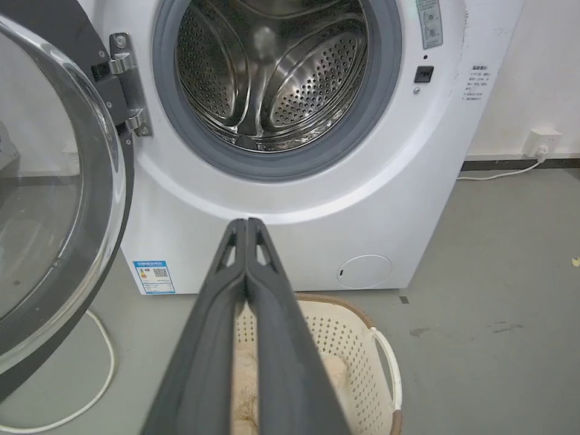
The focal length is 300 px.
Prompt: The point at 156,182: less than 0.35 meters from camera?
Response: Nope

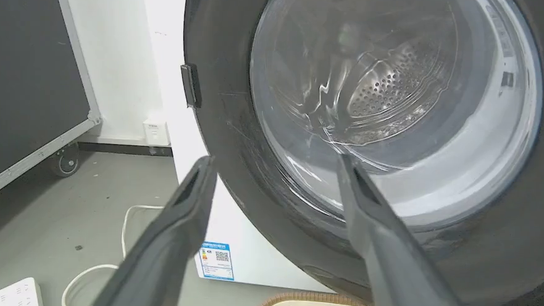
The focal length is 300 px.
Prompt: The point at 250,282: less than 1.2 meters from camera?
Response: Yep

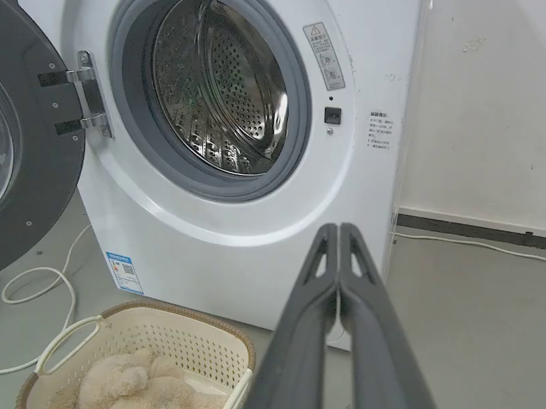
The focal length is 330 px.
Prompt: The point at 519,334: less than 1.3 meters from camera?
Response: Yep

